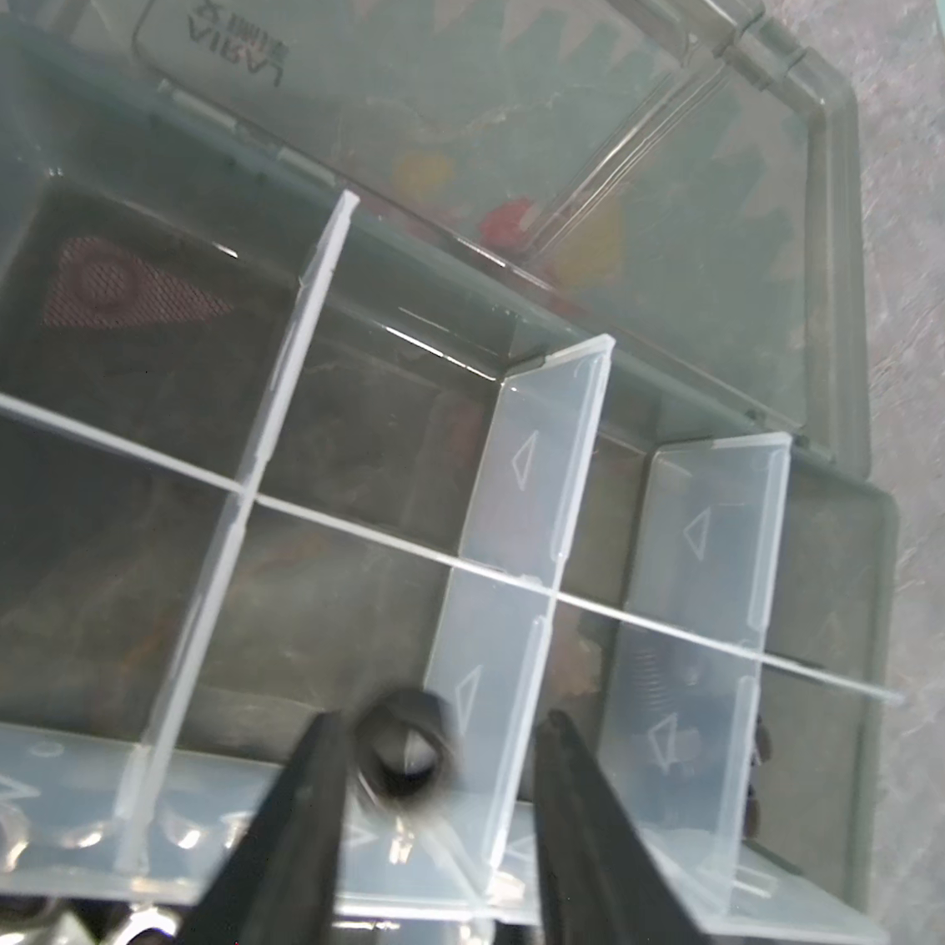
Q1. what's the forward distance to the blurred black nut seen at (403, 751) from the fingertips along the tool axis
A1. 35 millimeters.

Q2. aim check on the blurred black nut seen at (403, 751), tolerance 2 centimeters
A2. No.

